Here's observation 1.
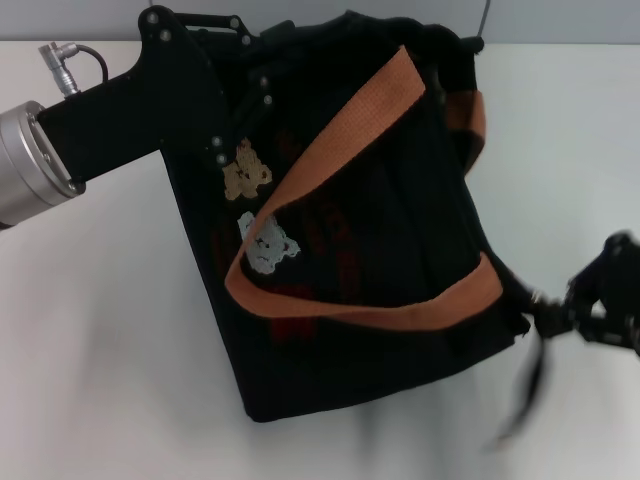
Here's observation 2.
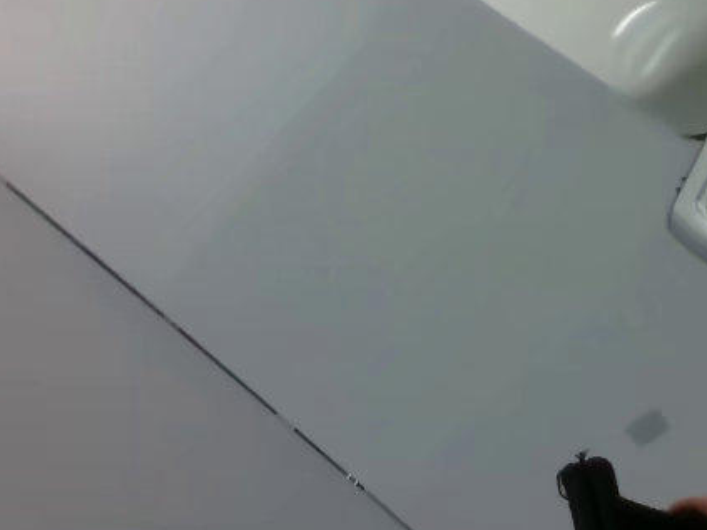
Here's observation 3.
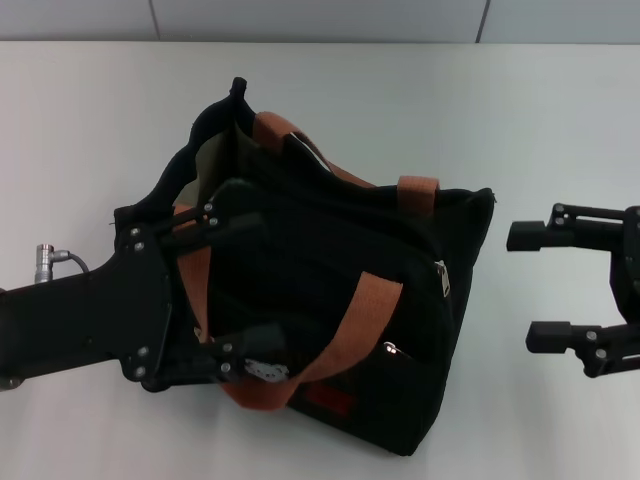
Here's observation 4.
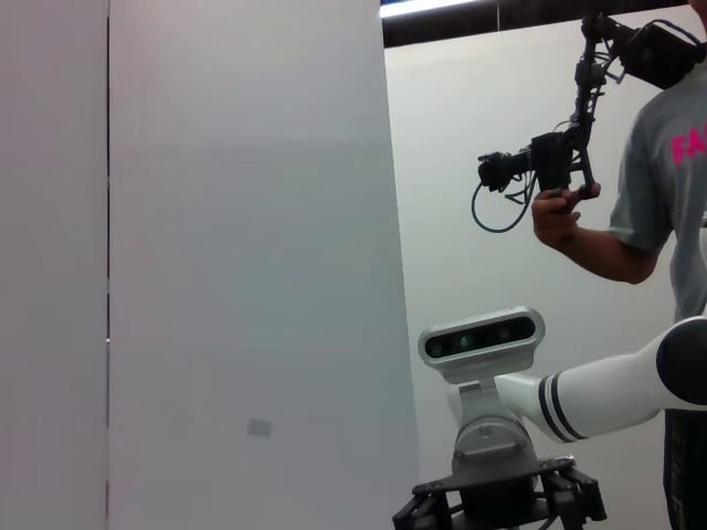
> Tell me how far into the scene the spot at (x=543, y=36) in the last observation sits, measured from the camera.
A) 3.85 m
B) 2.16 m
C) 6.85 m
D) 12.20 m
B
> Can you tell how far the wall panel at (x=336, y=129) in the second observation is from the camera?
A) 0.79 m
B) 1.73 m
A
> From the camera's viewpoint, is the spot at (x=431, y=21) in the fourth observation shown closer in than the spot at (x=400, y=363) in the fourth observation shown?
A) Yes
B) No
B
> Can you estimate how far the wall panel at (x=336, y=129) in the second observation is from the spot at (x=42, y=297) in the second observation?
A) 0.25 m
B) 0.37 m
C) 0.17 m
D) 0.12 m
A
